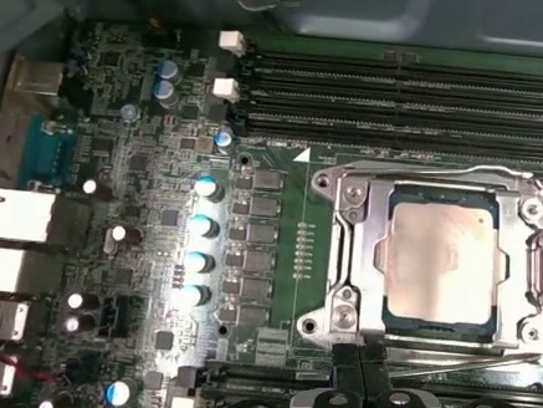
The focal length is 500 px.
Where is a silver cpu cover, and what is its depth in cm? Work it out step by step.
Position in the image: (455, 261)
Edge pixels: (432, 363), (440, 168)
Apparent size = √((440 - 432)² + (363 - 168)²) = 195 px
Real size ≈ 7.4 cm
Depth = focal length × real size / apparent size = 500 × 7.4 / 195 = 19.0 cm
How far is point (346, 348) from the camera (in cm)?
15.3
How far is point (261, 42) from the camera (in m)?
0.209
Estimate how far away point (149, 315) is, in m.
0.185
